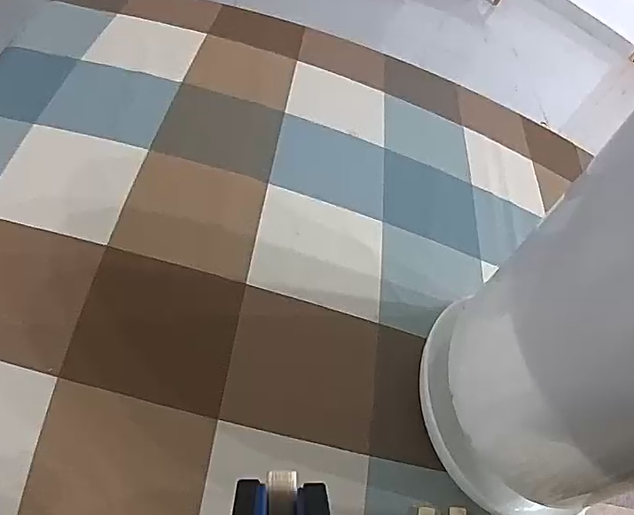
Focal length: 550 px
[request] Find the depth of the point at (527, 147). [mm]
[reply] about 403 mm
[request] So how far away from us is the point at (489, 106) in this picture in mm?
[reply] about 417 mm
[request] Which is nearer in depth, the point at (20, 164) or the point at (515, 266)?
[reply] the point at (515, 266)
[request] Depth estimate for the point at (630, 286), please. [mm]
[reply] about 128 mm
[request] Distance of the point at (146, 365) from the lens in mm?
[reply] about 196 mm
